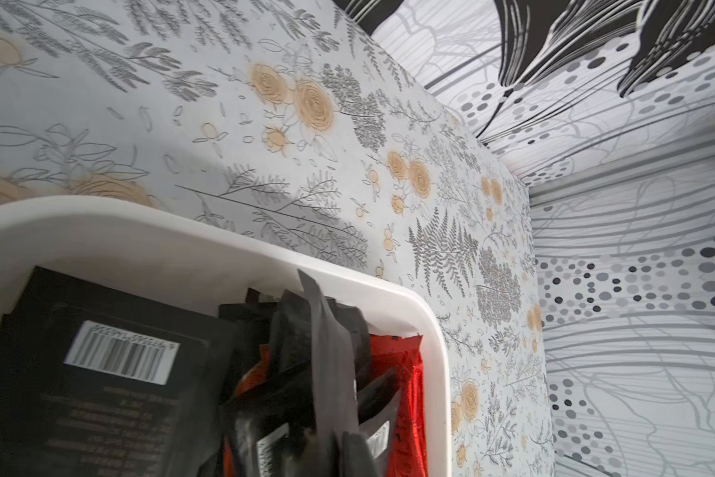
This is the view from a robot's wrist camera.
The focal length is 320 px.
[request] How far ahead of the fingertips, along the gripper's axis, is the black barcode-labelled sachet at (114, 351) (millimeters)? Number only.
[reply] 35
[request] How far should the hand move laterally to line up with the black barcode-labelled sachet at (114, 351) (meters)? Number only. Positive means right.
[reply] -0.085
